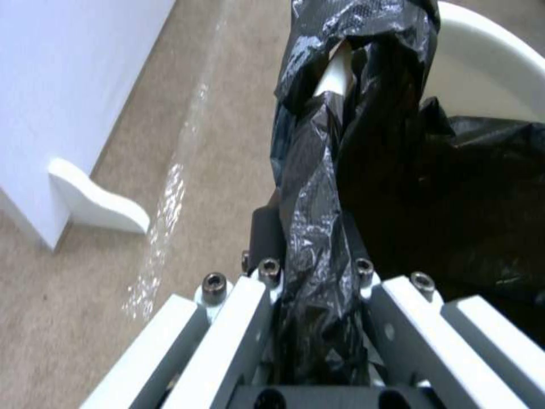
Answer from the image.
Is the spot at 102,191 nearer the camera than the spot at 78,358 is? Reply YES or NO.
NO
Is the spot at 218,344 nearer the camera than the spot at 128,80 is? Reply YES or NO.
YES
Is the spot at 219,167 nearer the camera than the spot at 62,150 is? Reply YES or NO.
NO
is the spot at 65,57 closer than 60 cm to the camera
Reply YES or NO.
YES
Tell me the distance between the spot at 218,344 and the spot at 219,167.
It's about 56.9 cm.
What is the Euclidean distance between the spot at 78,358 and the spot at 65,57?
approx 36.1 cm
Next, the distance between the spot at 128,80 and the spot at 102,191.
I get 26.1 cm.
